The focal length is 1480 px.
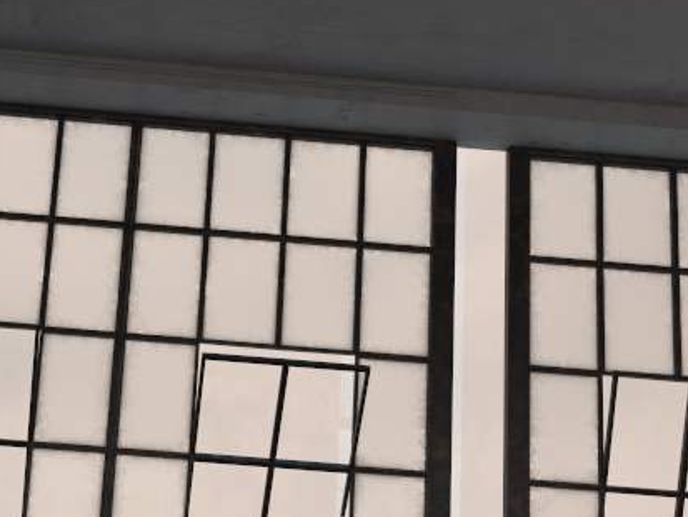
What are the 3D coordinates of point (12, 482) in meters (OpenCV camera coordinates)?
(-1.25, 0.85, 5.46)

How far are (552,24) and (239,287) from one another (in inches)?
60.5

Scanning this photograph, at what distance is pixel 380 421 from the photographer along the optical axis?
18.7 ft

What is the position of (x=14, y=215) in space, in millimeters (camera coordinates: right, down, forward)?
(-1292, -169, 5708)

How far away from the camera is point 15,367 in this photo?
17.9ft

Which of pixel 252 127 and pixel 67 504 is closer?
pixel 67 504

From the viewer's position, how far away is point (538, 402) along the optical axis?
584 cm

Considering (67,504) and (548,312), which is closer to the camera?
(67,504)

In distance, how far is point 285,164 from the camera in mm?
5960

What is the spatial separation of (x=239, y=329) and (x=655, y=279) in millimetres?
1689

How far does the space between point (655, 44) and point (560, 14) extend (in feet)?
1.38

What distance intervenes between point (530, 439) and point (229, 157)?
162 cm

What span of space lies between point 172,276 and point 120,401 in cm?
54

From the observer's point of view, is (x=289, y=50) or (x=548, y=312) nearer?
(x=289, y=50)

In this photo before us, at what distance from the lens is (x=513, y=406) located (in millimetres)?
5784

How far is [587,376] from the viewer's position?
5899mm

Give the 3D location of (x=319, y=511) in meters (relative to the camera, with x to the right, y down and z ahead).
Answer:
(-0.10, 0.98, 5.71)

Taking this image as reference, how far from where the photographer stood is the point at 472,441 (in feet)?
86.9

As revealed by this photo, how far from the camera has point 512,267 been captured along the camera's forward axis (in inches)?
235

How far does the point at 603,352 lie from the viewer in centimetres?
593

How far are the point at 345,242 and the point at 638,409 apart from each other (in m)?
1.29
